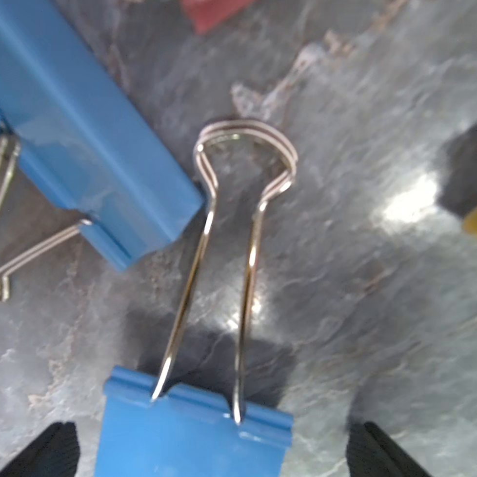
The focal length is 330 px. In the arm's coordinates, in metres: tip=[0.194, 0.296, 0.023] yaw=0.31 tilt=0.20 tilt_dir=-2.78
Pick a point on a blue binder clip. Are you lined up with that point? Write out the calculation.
Blue binder clip: pixel (188, 463)
Where the gripper would land: (211, 445)
Gap right in the image ≈ -0.004 m
Gap up in the image ≈ 0.001 m
Image right, in the arm's axes = (cos(yaw), sin(yaw)) = (cos(0.31), sin(0.31)) = (0.952, 0.305)
Image up, in the arm's axes = (-sin(yaw), cos(yaw)) = (-0.305, 0.952)
Move = gap right × image right + gap up × image up = -0.004 × (0.952, 0.305) + 0.001 × (-0.305, 0.952) = (-0.004, 0.000) m
New position = tip + move = (0.194, 0.296) + (-0.004, 0.000) = (0.190, 0.296) m
Distance to move = √((-0.004)² + 0.000²) = 0.004 m
Lined up (within 0.02 m)? 0.004 < 0.02, so yes
